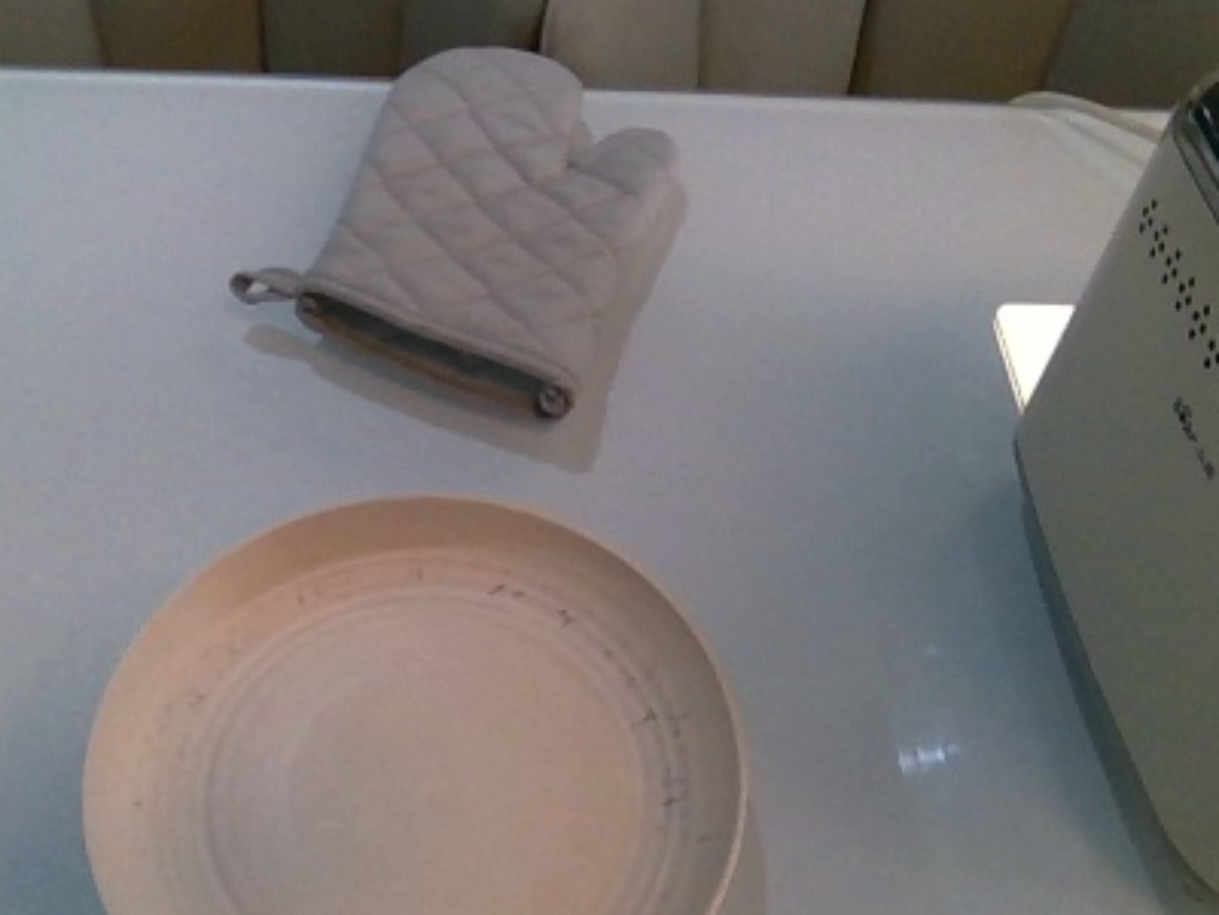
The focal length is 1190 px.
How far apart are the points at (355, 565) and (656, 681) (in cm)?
12.9
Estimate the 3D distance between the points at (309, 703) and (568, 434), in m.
0.194
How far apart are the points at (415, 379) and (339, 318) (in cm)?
4.8
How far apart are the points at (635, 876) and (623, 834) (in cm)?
1.6
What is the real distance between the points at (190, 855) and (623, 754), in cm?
15.8
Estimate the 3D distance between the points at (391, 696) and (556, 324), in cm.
19.8
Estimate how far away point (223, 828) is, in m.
0.424
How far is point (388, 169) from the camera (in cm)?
63.1
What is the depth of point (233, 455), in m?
0.563
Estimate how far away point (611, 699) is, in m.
0.453
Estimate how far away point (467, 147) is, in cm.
64.1
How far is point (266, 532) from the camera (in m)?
0.487
